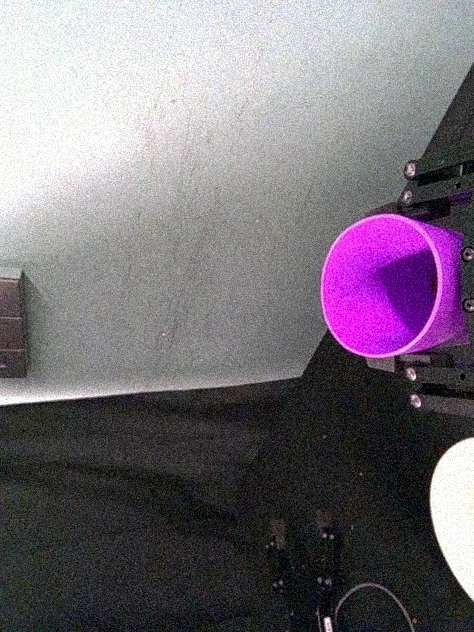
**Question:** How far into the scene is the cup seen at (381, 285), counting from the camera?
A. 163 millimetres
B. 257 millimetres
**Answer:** A.

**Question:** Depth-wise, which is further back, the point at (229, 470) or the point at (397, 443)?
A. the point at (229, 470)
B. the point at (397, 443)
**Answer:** A.

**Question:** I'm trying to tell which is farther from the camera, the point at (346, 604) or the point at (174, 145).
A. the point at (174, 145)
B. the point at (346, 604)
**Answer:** A.

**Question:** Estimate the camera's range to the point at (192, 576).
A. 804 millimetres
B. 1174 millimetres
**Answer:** A.

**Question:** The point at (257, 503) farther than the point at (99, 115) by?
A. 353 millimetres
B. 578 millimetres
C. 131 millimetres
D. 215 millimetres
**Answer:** D.

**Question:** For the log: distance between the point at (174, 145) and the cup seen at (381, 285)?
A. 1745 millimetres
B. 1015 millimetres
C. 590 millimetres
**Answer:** C.

